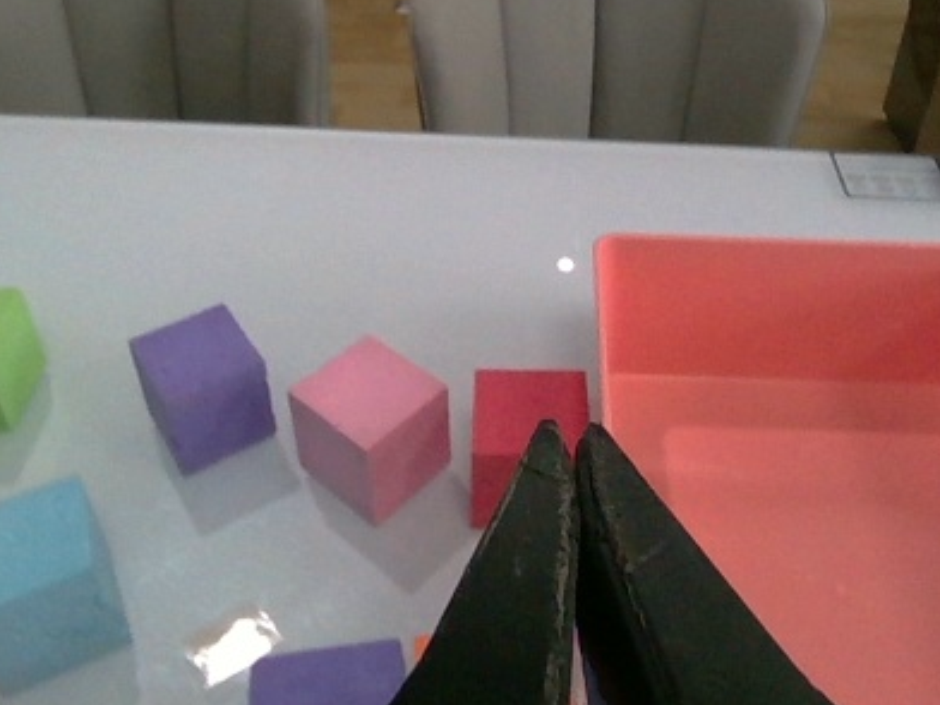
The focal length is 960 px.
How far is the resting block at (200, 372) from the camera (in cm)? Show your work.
Physical size ≈ 8.0 cm
Edge pixels: (178, 323), (237, 452)
Size in the image = sqrt((237 - 178)^2 + (452 - 323)^2) = 142 px
Depth = focal length * physical size / size in the image = 960 * 8.0 / 142 = 54.1 cm
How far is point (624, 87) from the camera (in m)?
1.120
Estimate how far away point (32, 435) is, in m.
0.558
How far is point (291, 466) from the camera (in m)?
0.543
